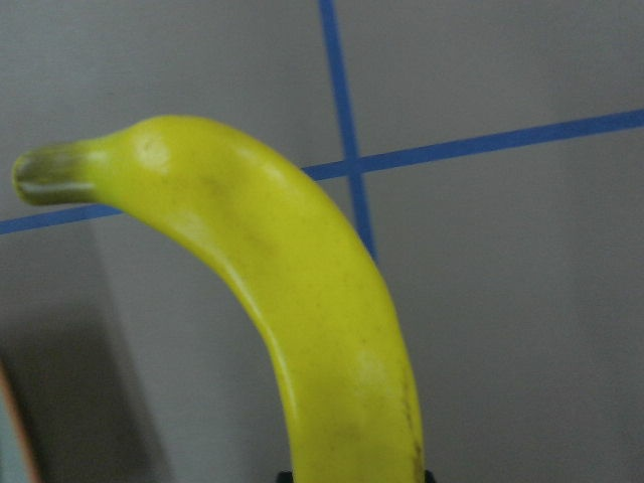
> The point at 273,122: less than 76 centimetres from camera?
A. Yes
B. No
A
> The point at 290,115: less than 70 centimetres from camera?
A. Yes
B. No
A
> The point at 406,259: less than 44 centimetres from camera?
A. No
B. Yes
B
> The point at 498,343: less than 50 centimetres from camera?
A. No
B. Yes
B
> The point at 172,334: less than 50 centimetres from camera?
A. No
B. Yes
B
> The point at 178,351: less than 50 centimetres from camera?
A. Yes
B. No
A
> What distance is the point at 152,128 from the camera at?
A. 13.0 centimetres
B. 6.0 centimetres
A
